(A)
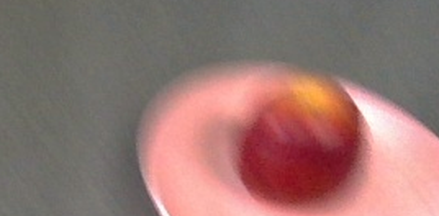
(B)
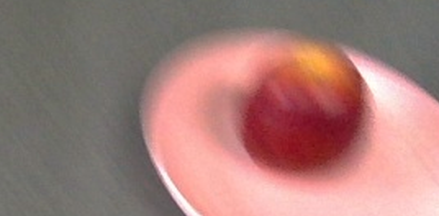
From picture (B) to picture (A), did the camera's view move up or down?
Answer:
up
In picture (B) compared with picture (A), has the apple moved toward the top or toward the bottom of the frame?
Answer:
toward the top
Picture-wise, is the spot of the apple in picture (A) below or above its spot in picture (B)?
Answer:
below
